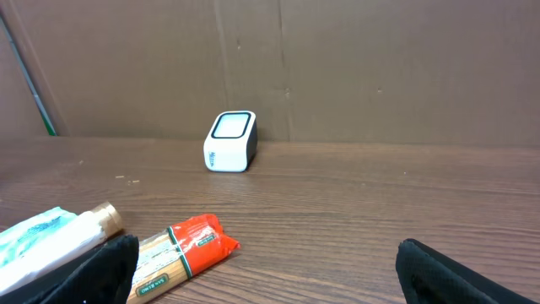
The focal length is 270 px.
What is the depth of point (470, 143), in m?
0.54
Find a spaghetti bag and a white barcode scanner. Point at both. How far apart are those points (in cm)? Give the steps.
Spaghetti bag: pixel (184, 249), depth ≈ 31.5 cm
White barcode scanner: pixel (231, 138), depth ≈ 53.8 cm
Offset across the image ≈ 14.0 cm
Depth offset = 53.8 - 31.5 = 22.3 cm
Distance = √(offset across the image² + depth offset²) = √(14.0² + 22.3²) = 26.3 cm
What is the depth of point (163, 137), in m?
0.80
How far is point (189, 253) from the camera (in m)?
0.31
